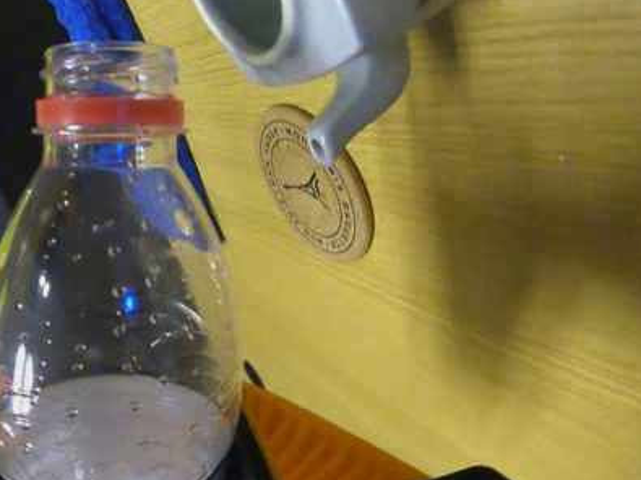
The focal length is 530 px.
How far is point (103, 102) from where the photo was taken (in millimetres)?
82

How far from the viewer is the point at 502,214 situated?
160 millimetres

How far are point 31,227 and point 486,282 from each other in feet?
0.498

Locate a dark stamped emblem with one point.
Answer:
(315,182)

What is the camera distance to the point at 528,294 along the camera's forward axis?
0.546ft

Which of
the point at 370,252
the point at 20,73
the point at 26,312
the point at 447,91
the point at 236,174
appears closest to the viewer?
the point at 26,312

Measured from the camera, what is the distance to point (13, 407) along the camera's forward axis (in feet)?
0.275

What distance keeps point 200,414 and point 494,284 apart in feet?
0.392

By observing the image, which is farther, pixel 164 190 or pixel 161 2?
pixel 161 2

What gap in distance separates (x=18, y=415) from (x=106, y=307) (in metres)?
0.032

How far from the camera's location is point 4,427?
0.085 m

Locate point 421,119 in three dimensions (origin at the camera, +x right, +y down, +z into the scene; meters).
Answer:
(0.036, -0.043, 0.169)

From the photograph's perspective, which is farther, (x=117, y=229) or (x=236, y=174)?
(x=236, y=174)

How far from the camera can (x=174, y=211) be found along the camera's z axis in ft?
0.313

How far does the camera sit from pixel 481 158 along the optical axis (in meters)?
0.155

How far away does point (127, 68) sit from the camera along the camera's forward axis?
0.274 feet

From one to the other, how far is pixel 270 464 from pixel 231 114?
0.830 feet

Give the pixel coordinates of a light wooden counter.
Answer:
(588, 114)

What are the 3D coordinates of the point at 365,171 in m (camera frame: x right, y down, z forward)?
(0.020, -0.031, 0.215)
